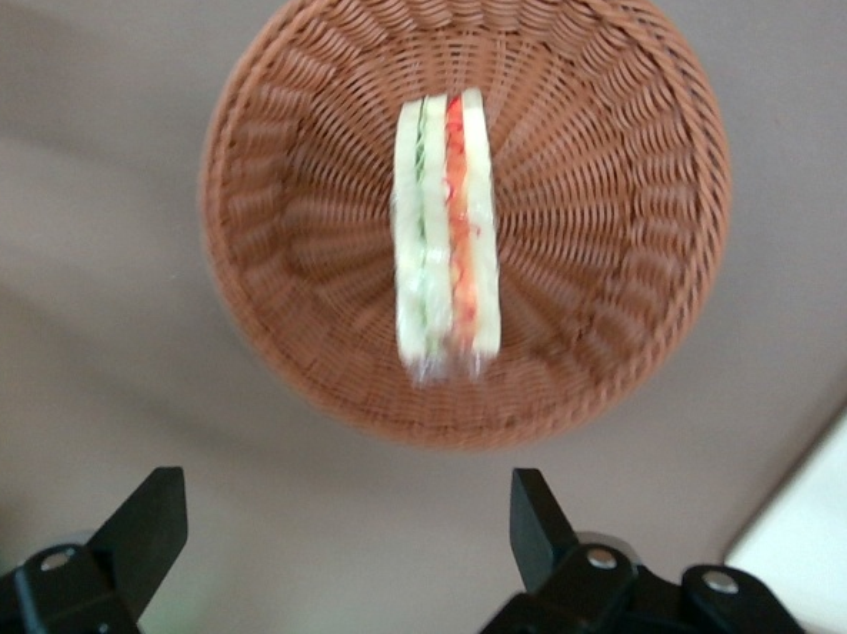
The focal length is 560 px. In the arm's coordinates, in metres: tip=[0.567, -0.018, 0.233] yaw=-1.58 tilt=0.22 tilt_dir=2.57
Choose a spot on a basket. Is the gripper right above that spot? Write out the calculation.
Basket: pixel (276, 120)
Where the gripper would land: (394, 324)
Error right in the image ≈ -0.079 m
Error up in the image ≈ 0.092 m
Image right, in the arm's axes = (cos(yaw), sin(yaw)) = (cos(-1.58), sin(-1.58)) = (-0.009, -1.000)
Image up, in the arm's axes = (-sin(yaw), cos(yaw)) = (1.000, -0.009)
Move = error right × image right + error up × image up = -0.079 × (-0.009, -1.000) + 0.092 × (1.000, -0.009) = (0.093, 0.078) m
Goal = tip + move = (0.567, -0.018) + (0.093, 0.078) = (0.660, 0.060) m
Distance to move = √(0.093² + 0.078²) = 0.121 m
Lined up (within 0.02 m)? 0.121 ≥ 0.02, so no
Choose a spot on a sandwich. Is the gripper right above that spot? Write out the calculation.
Sandwich: pixel (444, 234)
Where the gripper would land: (394, 324)
Error right in the image ≈ 0.024 m
Error up in the image ≈ 0.040 m
Image right, in the arm's axes = (cos(yaw), sin(yaw)) = (cos(-1.58), sin(-1.58)) = (-0.009, -1.000)
Image up, in the arm's axes = (-sin(yaw), cos(yaw)) = (1.000, -0.009)
Move = error right × image right + error up × image up = 0.024 × (-0.009, -1.000) + 0.040 × (1.000, -0.009) = (0.040, -0.024) m
Goal = tip + move = (0.567, -0.018) + (0.040, -0.024) = (0.607, -0.042) m
Distance to move = √(0.040² + (-0.024)²) = 0.047 m
Lined up (within 0.02 m)? 0.047 ≥ 0.02, so no
